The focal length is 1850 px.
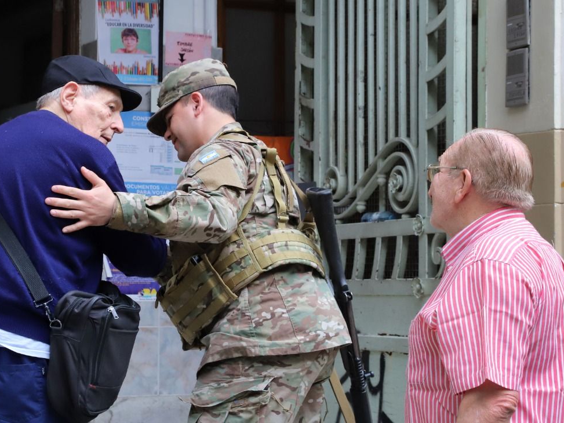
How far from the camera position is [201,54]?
10.3 metres

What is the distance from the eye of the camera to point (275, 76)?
42.3 ft

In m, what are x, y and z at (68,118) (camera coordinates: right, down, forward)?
(-0.60, -0.26, 5.17)

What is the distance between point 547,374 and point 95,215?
1308mm

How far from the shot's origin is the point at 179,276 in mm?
5782

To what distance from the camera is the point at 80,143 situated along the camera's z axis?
15.8 feet

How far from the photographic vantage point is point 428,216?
8376 mm

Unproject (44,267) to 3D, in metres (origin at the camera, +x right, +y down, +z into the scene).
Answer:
(-0.59, 0.14, 4.59)

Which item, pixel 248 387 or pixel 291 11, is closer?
pixel 248 387

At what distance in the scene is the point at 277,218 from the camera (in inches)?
231

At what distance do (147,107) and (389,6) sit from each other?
171 centimetres

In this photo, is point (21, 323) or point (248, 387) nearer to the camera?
point (21, 323)

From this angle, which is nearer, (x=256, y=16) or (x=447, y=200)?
(x=447, y=200)

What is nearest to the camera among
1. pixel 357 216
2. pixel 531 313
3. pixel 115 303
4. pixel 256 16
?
pixel 531 313

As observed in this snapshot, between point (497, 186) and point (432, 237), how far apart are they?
4.07 m

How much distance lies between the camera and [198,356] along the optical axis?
10.3 metres

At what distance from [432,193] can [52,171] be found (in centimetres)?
97

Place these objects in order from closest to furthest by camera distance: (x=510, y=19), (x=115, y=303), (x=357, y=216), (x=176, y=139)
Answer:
(x=115, y=303), (x=176, y=139), (x=510, y=19), (x=357, y=216)

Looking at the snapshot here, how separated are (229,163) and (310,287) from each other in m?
0.53

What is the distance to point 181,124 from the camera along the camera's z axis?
20.0 feet

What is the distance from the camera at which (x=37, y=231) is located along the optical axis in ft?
15.3

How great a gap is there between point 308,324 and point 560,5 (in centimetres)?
263

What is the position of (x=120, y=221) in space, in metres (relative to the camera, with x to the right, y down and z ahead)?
(-0.43, 0.03, 4.87)
